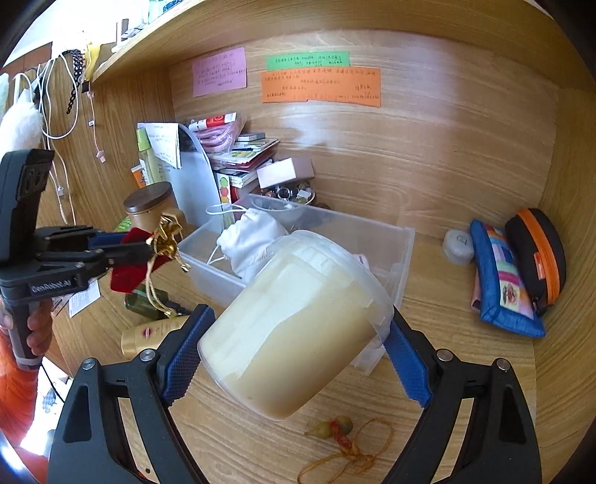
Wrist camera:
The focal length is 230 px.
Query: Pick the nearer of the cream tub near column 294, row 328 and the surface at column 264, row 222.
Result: The cream tub near column 294, row 328
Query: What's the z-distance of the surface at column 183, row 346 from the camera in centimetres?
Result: 7.5 cm
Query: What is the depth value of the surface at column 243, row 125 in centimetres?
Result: 35.9 cm
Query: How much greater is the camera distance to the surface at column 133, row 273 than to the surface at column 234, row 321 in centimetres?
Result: 8.3 cm
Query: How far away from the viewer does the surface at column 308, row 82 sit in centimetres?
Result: 30.2 cm
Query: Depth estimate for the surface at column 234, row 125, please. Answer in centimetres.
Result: 33.9 cm
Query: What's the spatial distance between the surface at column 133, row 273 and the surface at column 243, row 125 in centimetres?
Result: 31.2 cm
